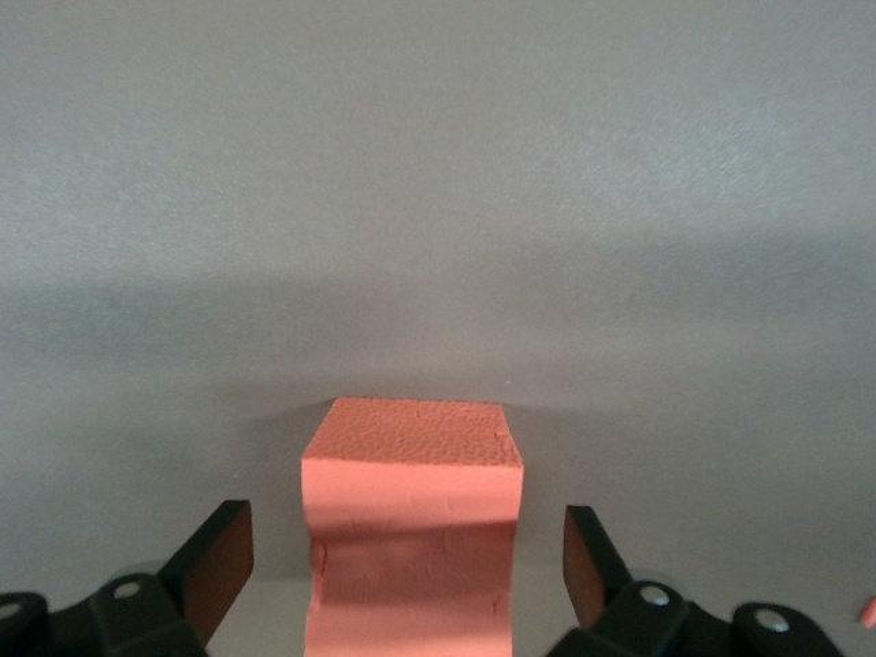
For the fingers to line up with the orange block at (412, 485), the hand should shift 0.3 cm to the right.
